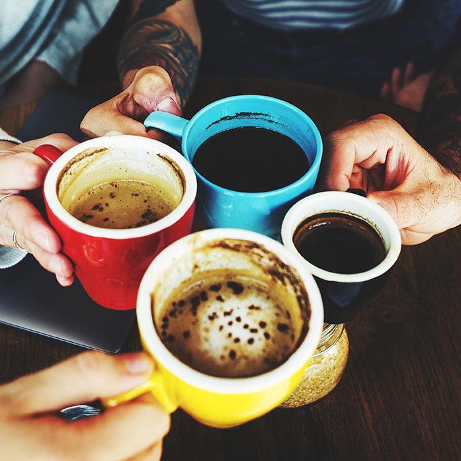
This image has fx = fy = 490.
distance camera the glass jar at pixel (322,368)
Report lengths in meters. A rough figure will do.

0.33m

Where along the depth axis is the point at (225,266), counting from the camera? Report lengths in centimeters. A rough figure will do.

27cm

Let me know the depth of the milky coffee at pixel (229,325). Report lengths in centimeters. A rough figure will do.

26cm

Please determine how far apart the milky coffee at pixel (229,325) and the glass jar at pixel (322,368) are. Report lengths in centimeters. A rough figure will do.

10cm

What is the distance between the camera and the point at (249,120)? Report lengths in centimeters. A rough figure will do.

35cm

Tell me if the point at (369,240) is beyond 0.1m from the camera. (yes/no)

yes

